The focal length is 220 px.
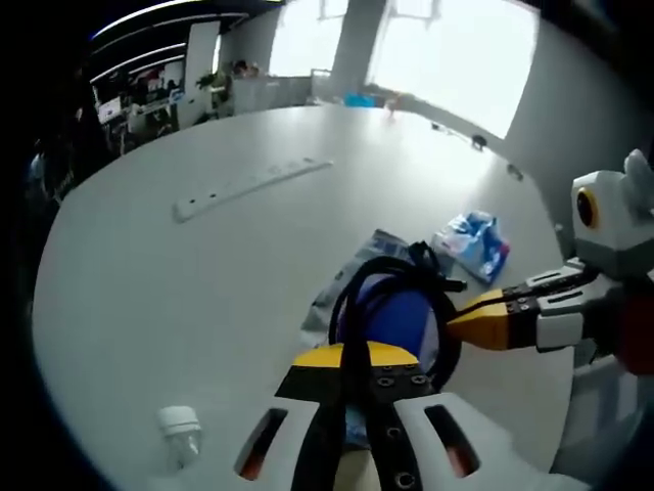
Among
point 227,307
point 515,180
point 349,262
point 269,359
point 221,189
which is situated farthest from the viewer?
point 515,180

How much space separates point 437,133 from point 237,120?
989 millimetres

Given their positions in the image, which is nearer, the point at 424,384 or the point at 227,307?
the point at 424,384

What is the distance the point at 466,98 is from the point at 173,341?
8.116ft

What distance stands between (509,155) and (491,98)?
0.592 m

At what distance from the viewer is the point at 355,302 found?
0.456 ft

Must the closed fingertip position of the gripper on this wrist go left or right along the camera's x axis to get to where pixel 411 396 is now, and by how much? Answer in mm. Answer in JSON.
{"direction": "right", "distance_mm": 24}

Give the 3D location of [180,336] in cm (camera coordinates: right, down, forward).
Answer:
(-14.5, 7.2, 13.4)

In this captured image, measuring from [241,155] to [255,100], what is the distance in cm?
114.1

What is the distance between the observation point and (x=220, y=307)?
0.164 metres

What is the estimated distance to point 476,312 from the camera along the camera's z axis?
118 mm

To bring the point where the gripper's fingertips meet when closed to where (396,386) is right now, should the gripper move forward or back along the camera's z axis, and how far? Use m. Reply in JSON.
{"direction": "back", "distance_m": 0.058}

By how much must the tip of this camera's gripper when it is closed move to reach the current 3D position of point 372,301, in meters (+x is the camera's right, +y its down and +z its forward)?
(0.019, -0.016, 0.022)

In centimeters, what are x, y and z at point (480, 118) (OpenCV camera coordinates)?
(128.1, -129.2, 151.5)

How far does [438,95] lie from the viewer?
1676mm

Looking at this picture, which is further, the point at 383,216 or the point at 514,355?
the point at 383,216

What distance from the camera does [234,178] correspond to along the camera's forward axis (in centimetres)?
31.0

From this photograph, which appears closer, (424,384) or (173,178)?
(424,384)

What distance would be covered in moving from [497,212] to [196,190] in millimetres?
614

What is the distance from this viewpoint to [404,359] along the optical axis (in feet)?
0.280

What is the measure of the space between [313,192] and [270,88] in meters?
1.385

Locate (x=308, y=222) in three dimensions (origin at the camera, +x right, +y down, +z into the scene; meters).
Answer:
(-0.050, -0.036, 0.264)

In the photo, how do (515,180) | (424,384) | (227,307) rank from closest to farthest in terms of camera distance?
(424,384) → (227,307) → (515,180)

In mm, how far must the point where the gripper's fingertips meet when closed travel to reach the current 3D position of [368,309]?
27

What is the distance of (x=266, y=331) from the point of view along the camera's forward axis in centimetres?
16.0

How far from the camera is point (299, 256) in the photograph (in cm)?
22.3

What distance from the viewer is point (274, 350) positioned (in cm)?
15.1
